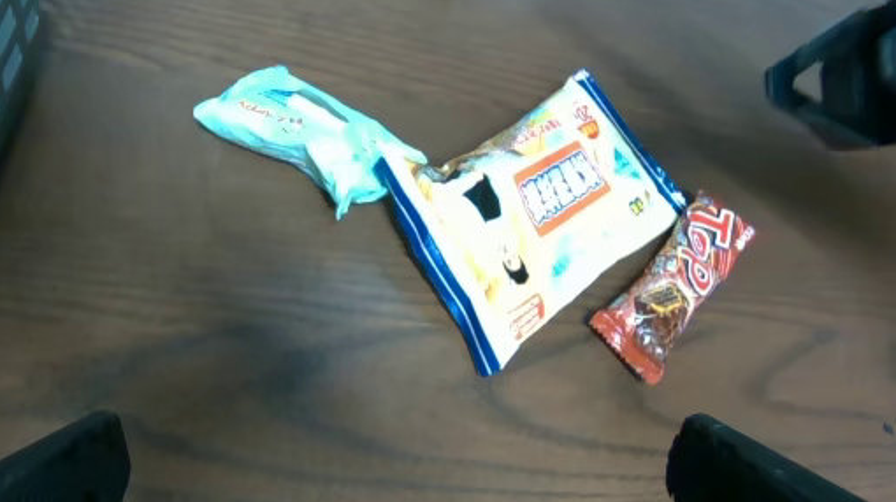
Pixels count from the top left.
Q: What is the distance that the fingertips are from the teal packet at pixel (274, 113) in m?
A: 0.279
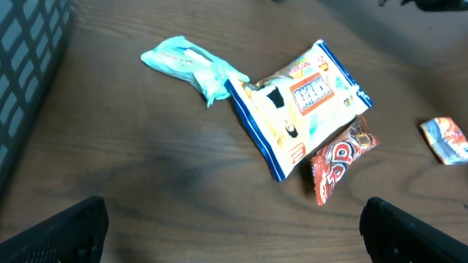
Q: What is the distance that the fingertips are from the teal packet at pixel (178, 57) in m?
A: 0.279
